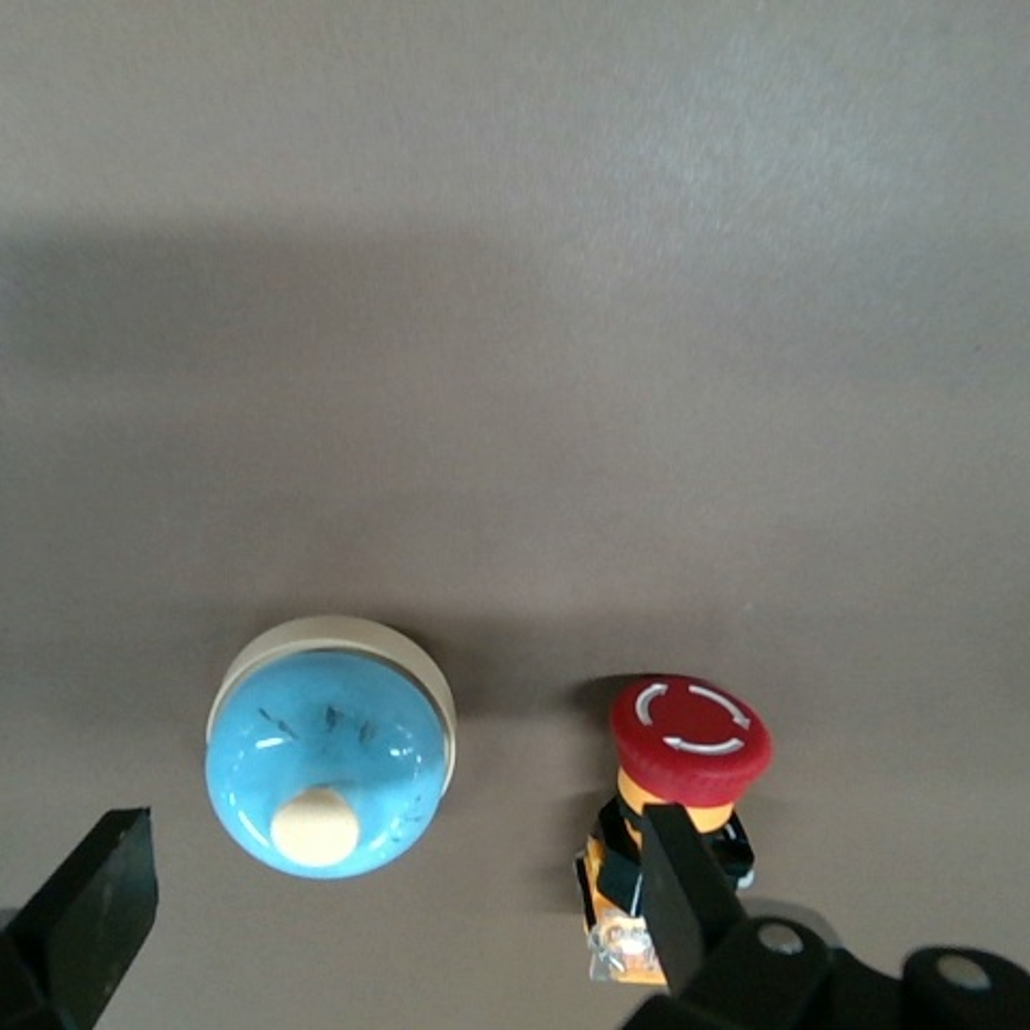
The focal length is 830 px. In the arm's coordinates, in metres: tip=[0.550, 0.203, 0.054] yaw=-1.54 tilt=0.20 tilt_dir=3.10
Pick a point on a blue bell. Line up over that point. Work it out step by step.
Blue bell: at (331, 771)
Where the gripper would land: (404, 739)
Offset right in the picture ≈ -0.016 m
Offset up in the picture ≈ -0.005 m
Picture right, in the arm's axes = (cos(yaw), sin(yaw)) = (cos(-1.54), sin(-1.54)) = (0.031, -1.000)
Picture up, in the arm's axes = (-sin(yaw), cos(yaw)) = (1.000, 0.031)
Move = offset right * picture right + offset up * picture up = -0.016 * (0.031, -1.000) + (-0.005) * (1.000, 0.031) = (-0.005, 0.016) m
Goal = tip + move = (0.550, 0.203) + (-0.005, 0.016) = (0.545, 0.219) m
Distance to move = sqrt((-0.005)^2 + 0.016^2) = 0.017 m
Lined up before the move (within 0.02 m)? 0.017 < 0.02, so yes
